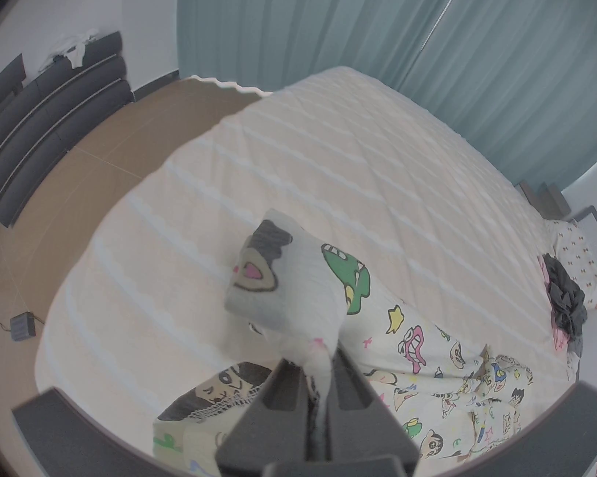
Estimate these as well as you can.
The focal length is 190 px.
depth at the spot at pixel column 310, row 169 ... 30.8 centimetres
depth at the spot at pixel column 299, row 108 ... 41.3 centimetres
depth at the spot at pixel column 404, row 266 ... 25.7 centimetres
depth at the spot at pixel column 157, row 310 ... 16.9 centimetres
depth at the spot at pixel column 179, row 119 ... 98.9 centimetres
depth at the spot at pixel column 429, row 291 ... 24.6 centimetres
